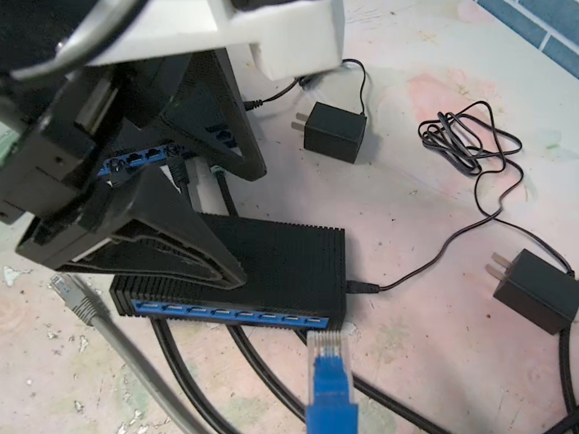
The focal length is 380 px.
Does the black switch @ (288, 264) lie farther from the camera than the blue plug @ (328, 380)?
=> yep
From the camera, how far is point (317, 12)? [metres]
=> 0.113
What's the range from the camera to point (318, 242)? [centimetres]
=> 26.0
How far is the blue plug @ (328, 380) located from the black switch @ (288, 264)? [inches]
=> 6.2
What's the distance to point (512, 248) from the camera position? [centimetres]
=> 29.6
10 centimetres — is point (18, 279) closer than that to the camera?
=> nope
